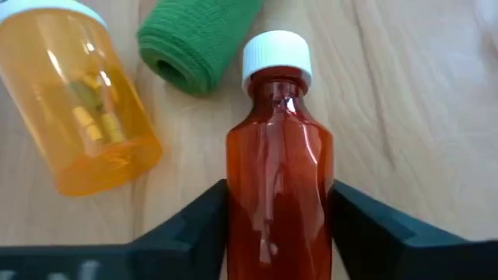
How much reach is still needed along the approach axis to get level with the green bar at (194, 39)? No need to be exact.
20mm
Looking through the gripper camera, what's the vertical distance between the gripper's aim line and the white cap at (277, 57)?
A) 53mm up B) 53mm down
A
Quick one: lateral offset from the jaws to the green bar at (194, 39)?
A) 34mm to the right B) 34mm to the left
B
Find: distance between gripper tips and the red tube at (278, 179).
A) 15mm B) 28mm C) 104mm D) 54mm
B
